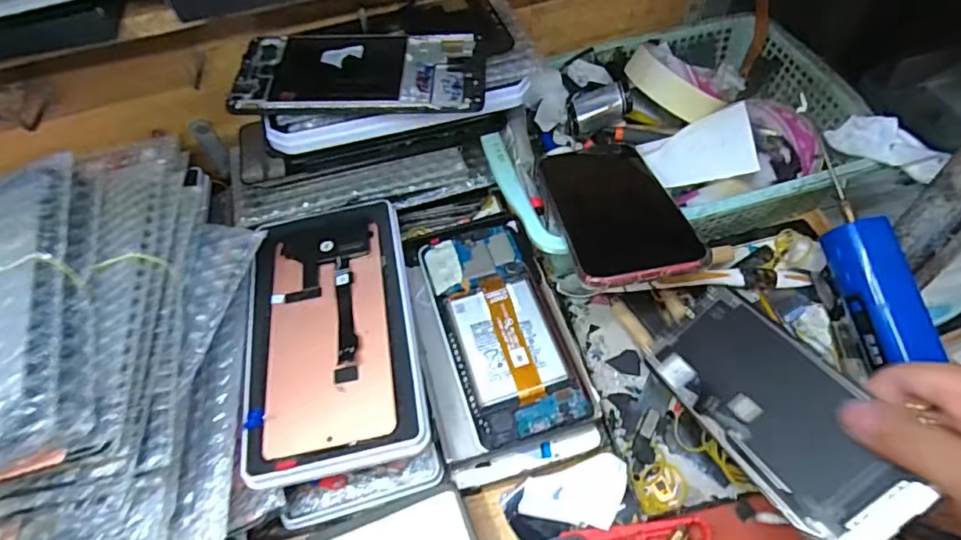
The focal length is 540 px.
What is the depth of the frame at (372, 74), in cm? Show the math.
Edges: (236, 75), (486, 72)
Real size: about 15.5 cm
Size in the image = sqrt((486 - 236)^2 + (75 - 72)^2) = 250 px
Distance = focal length * real size / size in the image = 540 * 15.5 / 250 = 33.5 cm
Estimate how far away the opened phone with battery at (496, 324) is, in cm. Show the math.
Edges: (450, 236), (543, 433)
Real size: about 15.1 cm
Size in the image = sqrt((543 - 450)^2 + (433 - 236)^2) = 218 px
Distance = focal length * real size / size in the image = 540 * 15.1 / 218 = 37.4 cm
